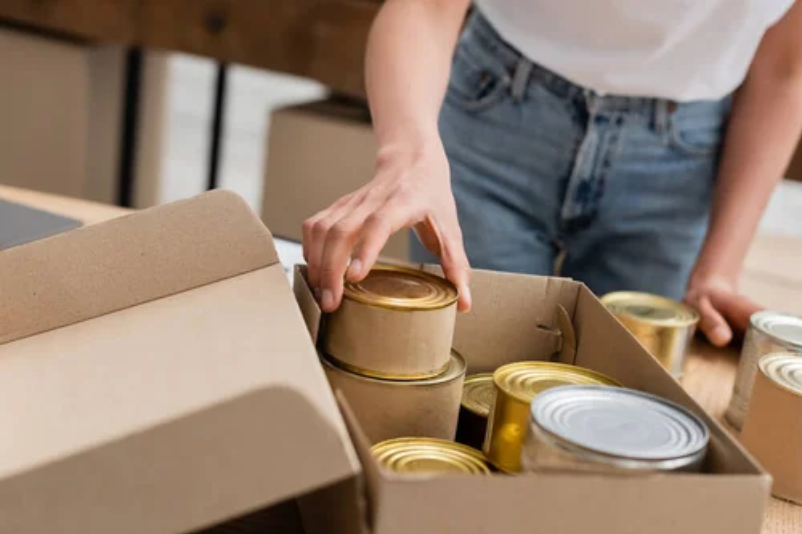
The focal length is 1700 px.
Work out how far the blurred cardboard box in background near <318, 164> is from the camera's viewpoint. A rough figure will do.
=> 2.8 metres.
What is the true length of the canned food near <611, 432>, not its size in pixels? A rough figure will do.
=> 0.1 metres.
